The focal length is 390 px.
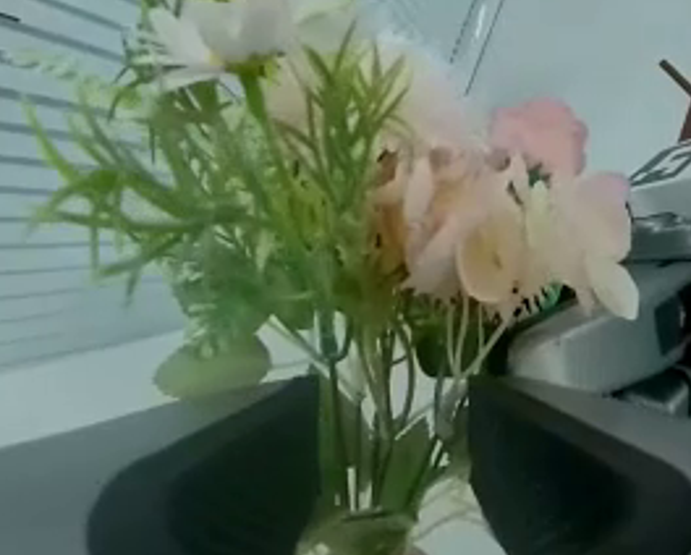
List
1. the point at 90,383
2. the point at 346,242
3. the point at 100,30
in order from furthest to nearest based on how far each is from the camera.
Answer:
the point at 90,383
the point at 100,30
the point at 346,242

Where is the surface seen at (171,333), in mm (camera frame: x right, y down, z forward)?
(-185, 64, 419)

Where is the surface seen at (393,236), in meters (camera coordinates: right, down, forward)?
(0.013, -0.010, 0.103)

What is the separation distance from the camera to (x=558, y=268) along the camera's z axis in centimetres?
10.2

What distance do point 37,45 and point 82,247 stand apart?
6.44 inches

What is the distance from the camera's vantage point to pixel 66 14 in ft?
0.668

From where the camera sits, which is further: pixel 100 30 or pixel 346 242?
pixel 100 30

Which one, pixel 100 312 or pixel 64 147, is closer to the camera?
pixel 64 147

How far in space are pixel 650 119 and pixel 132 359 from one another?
101.9 cm

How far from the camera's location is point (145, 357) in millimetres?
372

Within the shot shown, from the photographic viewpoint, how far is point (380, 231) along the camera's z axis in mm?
103

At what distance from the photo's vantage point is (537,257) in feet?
0.334

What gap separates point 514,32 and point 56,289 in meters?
0.972

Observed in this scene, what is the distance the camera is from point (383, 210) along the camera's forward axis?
102mm

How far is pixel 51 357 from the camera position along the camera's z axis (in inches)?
12.45

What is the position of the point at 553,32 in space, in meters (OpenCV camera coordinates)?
(0.480, -0.553, 0.716)

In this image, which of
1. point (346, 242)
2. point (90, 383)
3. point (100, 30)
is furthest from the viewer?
point (90, 383)

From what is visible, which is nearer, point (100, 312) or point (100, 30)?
point (100, 30)

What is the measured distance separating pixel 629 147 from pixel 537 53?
307 mm

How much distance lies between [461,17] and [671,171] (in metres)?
0.771

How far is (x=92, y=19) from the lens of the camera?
220 mm

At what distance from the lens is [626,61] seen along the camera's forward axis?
667mm

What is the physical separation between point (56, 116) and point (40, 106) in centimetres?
1.4
